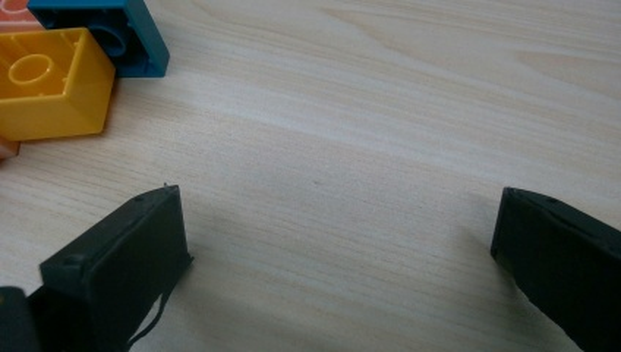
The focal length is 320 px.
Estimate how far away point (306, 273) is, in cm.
9.4
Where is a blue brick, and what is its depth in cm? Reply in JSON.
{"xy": [110, 34], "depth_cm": 11.6}
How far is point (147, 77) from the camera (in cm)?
12.9
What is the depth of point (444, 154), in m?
0.112
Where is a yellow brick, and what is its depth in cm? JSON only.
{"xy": [50, 84], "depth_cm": 10.0}
